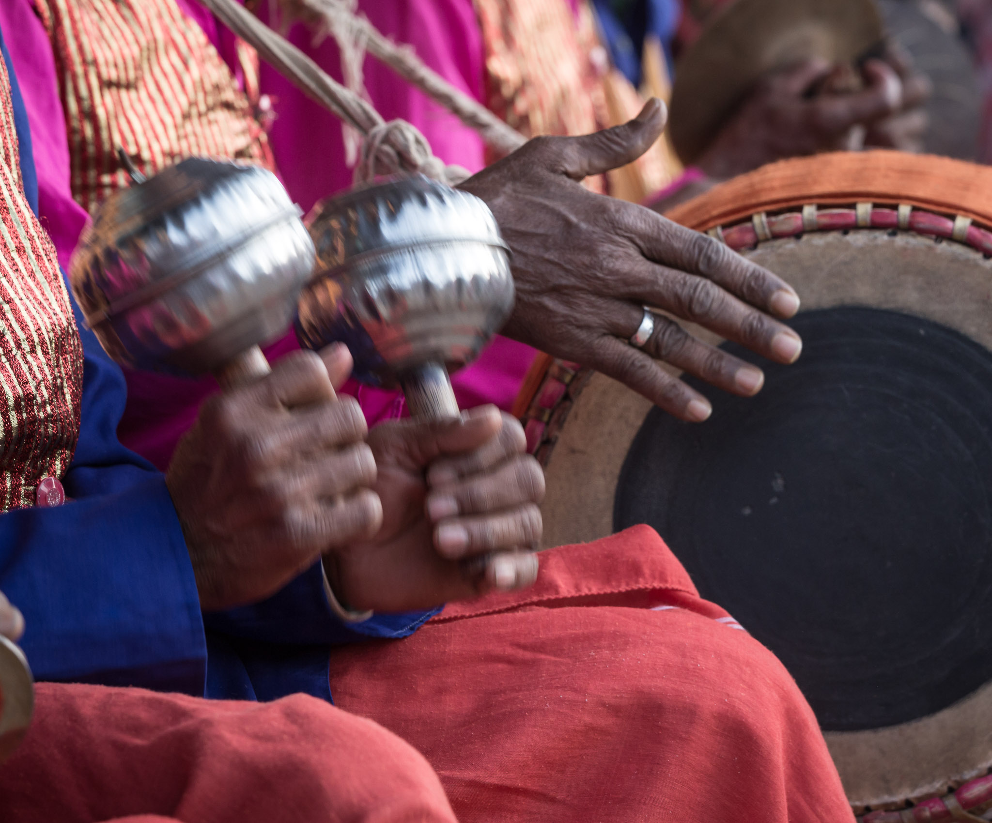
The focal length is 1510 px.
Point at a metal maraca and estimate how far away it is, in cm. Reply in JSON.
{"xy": [407, 286], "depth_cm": 74.1}
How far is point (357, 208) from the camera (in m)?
0.75
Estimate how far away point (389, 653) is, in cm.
90.4
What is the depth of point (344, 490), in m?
0.73
